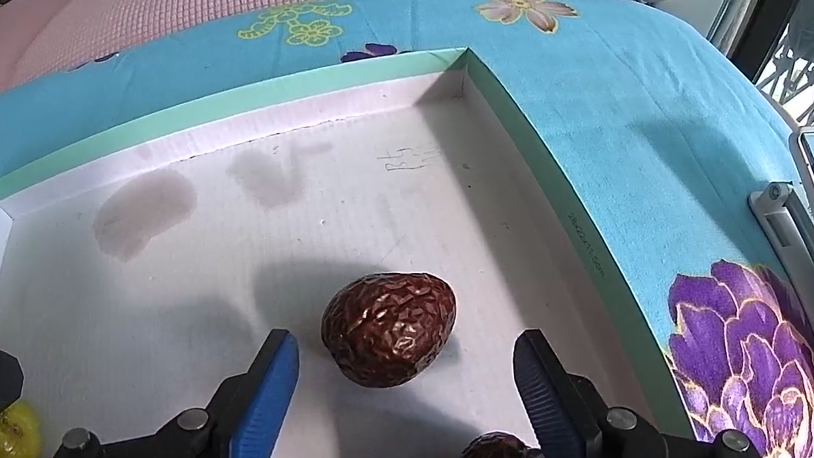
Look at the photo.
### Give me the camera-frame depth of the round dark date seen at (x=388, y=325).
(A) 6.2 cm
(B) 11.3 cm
(B)

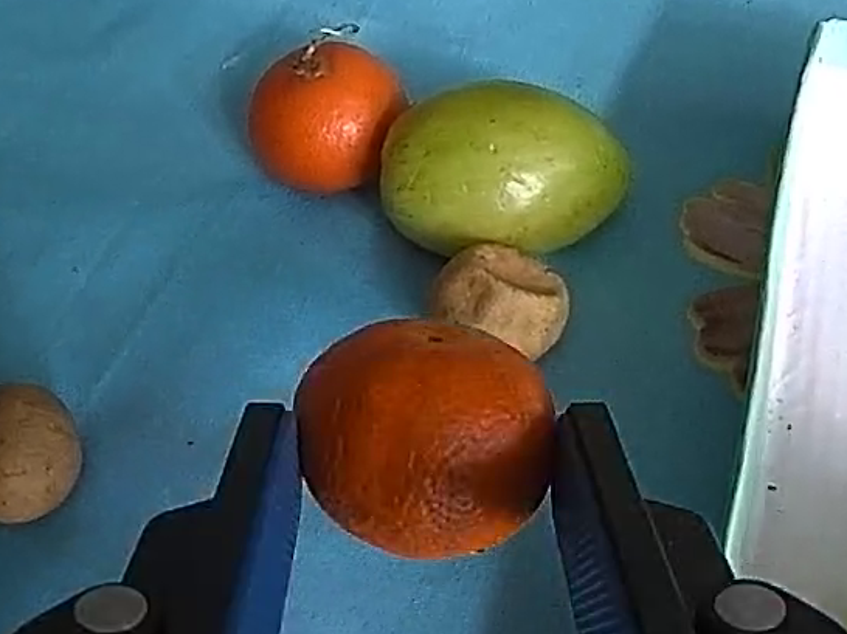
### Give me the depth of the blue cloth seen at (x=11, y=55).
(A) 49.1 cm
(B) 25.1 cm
(B)

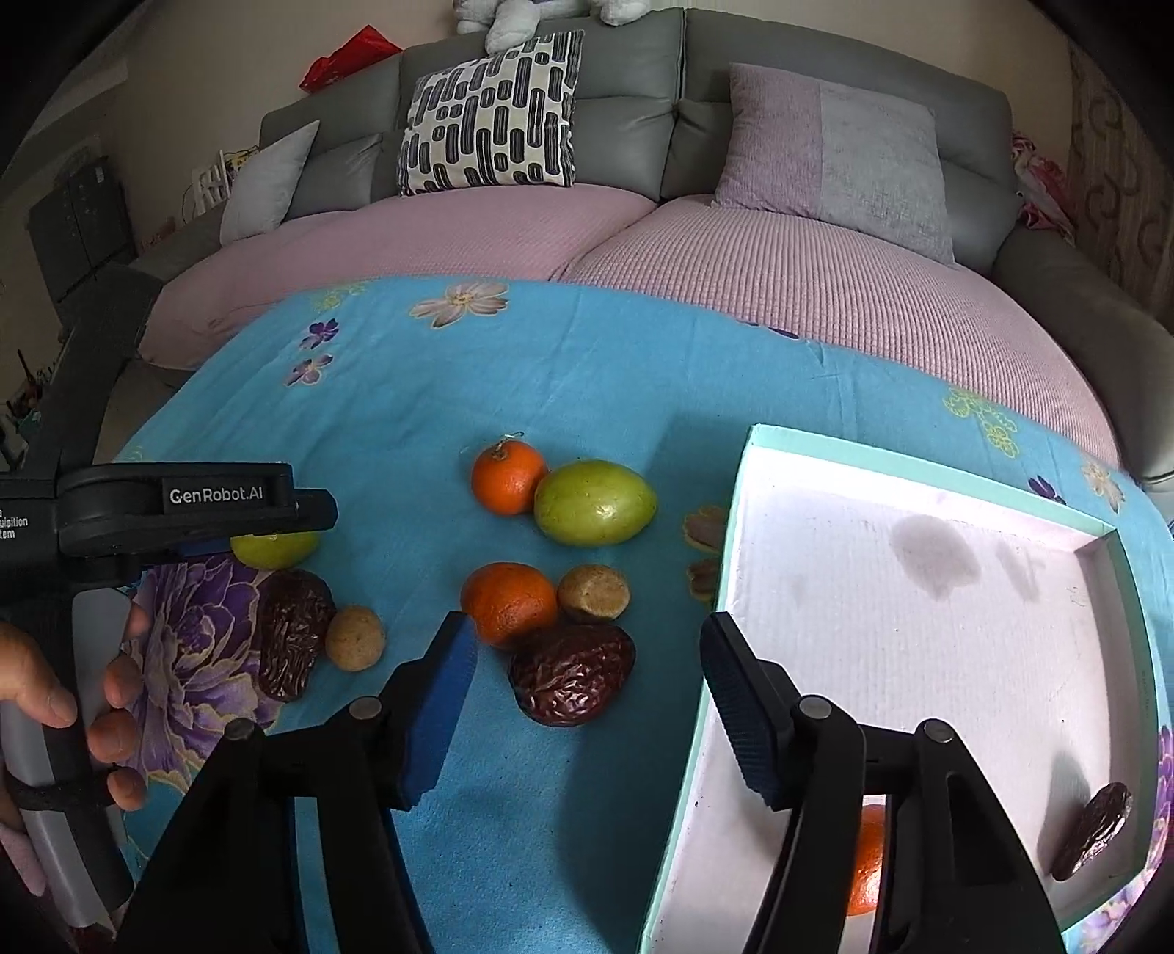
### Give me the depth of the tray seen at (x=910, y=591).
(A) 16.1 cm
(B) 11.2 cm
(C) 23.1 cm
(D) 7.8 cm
(A)

